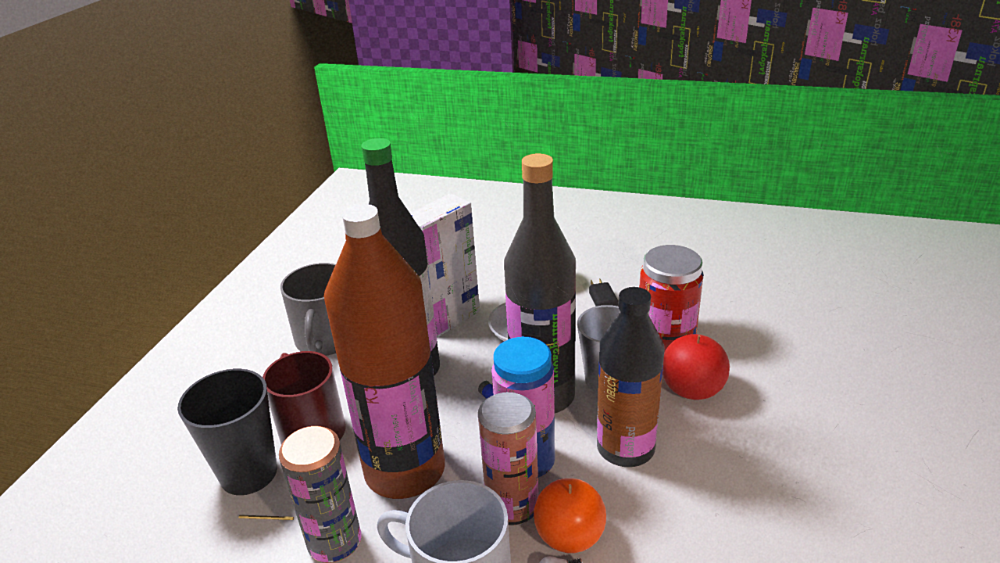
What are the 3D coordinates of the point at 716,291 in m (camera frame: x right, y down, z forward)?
(0.300, 0.014, 1.051)

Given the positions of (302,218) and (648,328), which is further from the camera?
(302,218)

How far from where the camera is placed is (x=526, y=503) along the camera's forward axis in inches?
28.58

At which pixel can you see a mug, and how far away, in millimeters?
[307,404], 795 millimeters

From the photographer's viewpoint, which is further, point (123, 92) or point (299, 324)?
point (123, 92)

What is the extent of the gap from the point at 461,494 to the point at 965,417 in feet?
1.856

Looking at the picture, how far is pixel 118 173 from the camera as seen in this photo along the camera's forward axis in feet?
10.414

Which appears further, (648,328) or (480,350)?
(480,350)

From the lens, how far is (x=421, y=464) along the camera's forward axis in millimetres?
761

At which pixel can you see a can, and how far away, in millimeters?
(510, 453), 682 millimeters

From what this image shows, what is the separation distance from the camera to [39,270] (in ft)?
8.406

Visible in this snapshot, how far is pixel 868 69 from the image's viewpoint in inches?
109.47

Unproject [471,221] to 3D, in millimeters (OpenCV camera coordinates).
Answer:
(-36, -76, 959)

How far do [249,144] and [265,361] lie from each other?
2.624m

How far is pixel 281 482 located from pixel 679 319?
49.0 centimetres

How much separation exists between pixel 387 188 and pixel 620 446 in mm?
362

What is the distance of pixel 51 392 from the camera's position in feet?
6.676

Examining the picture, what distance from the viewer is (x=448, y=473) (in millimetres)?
803

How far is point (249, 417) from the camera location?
2.410 feet
